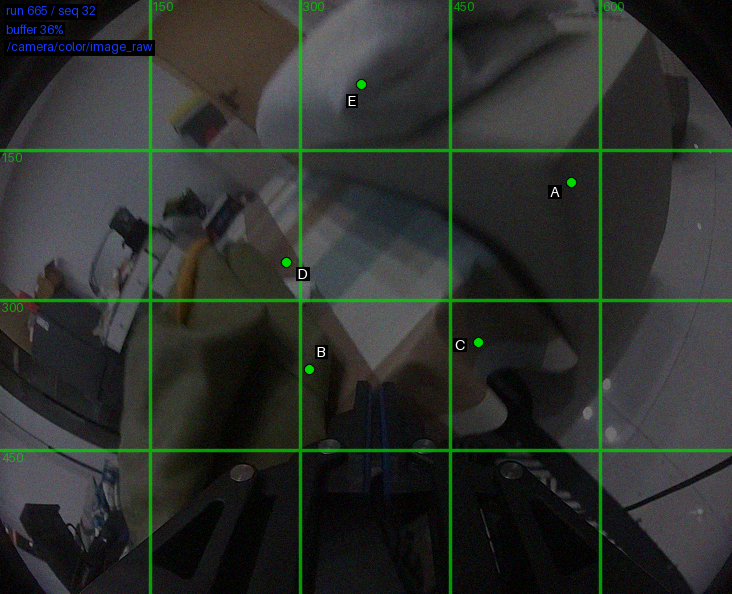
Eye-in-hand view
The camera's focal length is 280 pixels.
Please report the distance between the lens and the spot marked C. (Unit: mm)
130 mm.
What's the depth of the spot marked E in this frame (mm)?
76 mm.
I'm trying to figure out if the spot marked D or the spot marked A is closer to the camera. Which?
The spot marked A.
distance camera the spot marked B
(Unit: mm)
127 mm.
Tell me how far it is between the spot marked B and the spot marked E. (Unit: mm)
121 mm.
